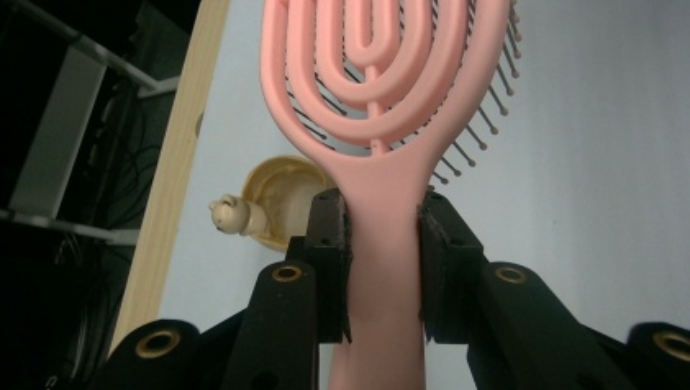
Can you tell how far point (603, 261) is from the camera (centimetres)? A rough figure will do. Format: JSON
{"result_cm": 22}
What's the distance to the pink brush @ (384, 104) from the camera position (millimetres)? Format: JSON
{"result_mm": 86}
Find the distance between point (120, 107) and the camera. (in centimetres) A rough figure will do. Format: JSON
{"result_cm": 188}
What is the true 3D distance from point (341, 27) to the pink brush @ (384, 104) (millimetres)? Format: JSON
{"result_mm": 31}
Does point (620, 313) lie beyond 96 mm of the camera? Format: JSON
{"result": true}
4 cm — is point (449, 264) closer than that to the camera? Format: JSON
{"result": false}
